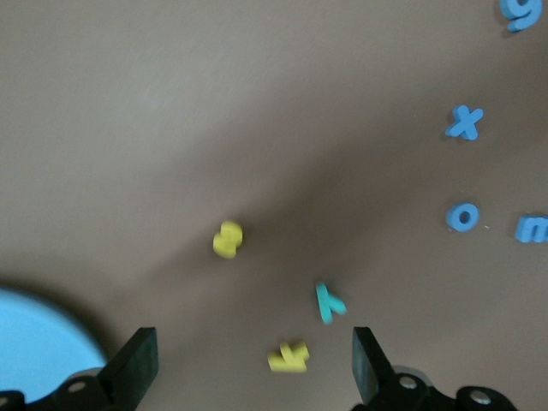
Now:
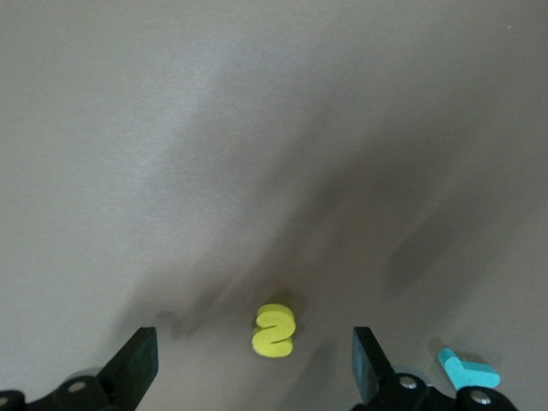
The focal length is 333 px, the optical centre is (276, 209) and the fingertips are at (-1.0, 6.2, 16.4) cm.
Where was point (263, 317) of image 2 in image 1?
[225, 228]
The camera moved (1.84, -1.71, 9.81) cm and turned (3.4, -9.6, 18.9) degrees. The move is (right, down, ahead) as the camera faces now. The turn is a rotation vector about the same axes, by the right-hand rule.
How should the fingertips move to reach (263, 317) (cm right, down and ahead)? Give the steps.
In image 1: (225, 228)
Lens distortion: small
Without the rotation = (225, 228) rotated by (-3.4, 9.6, -18.9) degrees = (292, 254)
Disparity in y = 254 - 317 = -63 px
Pixels from centre = 254 - 209 = 45 px
Depth = (focal length * move down - pixels from centre * move ahead) / disparity = (333 * (-1.71) - 45 * 9.81) / (-63) = (-569.43 - 441.45) / (-63) = -1010.88 / (-63) = 16.0 cm
Right of the camera = (x - centre x) * depth / focal length = (263 - 276) * 16.0 / 333 = -0.6 cm
Down from the camera = (y - centre y) * depth / focal length = (317 - 209) * 16.0 / 333 = 5.2 cm
Offset = (right, down, depth) - fingertips = (-0.6, 5.2, 16.0) - (-1.0, 6.2, 16.4) = (0.4, -1.0, -0.4) cm
Would closing now pinch that exact spot? maybe
